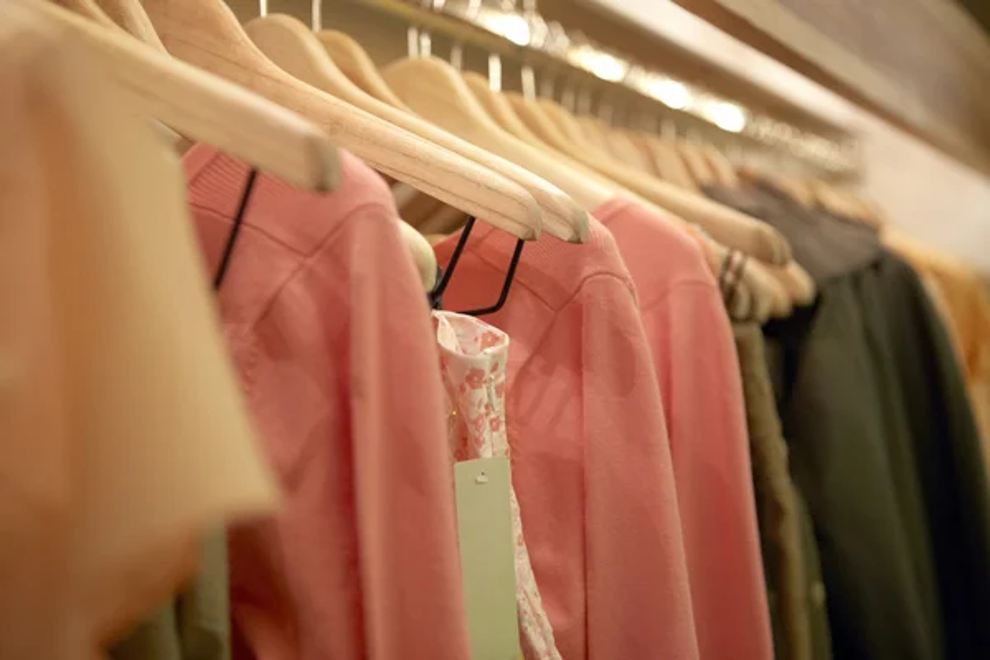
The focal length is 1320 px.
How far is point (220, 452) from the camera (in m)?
0.436
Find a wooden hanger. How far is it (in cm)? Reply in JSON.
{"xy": [337, 84], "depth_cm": 70.4}
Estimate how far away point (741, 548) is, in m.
0.719
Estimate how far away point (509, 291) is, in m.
0.714
